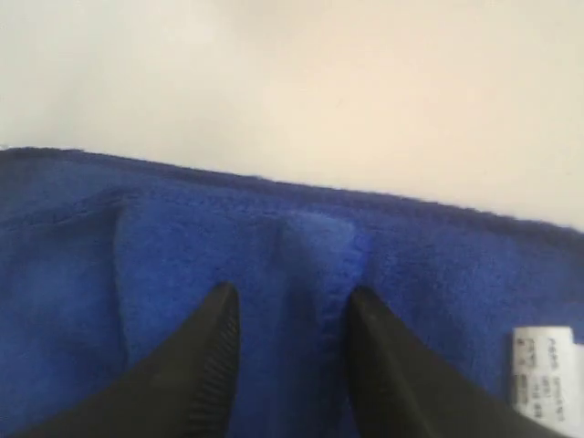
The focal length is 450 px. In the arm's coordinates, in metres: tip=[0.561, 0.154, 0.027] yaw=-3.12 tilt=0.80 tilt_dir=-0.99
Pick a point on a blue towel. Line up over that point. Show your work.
Blue towel: pixel (116, 244)
Spot straight below the gripper: (289, 319)
Offset right in the image ≈ -0.061 m
Offset up in the image ≈ 0.023 m
Image right, in the arm's axes = (cos(yaw), sin(yaw)) = (cos(-3.12), sin(-3.12)) = (-1.000, -0.022)
Image up, in the arm's axes = (-sin(yaw), cos(yaw)) = (0.022, -1.000)
Move = offset right × image right + offset up × image up = -0.061 × (-1.000, -0.022) + 0.023 × (0.022, -1.000) = (0.062, -0.022) m
Goal = tip + move = (0.561, 0.154) + (0.062, -0.022) = (0.623, 0.132) m
Distance to move = √(0.062² + (-0.022)²) = 0.066 m
Lined up to begin with (within 0.02 m)? 0.066 ≥ 0.02, so no
